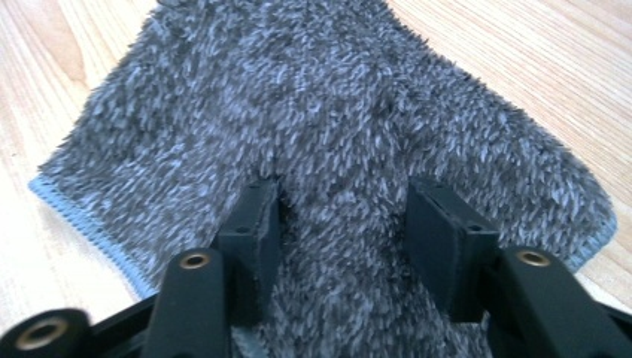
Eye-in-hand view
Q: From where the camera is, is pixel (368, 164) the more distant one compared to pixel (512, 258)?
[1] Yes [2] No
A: [1]
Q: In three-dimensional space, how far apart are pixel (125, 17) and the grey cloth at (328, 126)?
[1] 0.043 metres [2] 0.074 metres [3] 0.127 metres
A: [3]
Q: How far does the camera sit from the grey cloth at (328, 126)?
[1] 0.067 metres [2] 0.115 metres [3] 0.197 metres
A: [2]
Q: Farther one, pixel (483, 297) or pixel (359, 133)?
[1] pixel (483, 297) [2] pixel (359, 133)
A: [2]
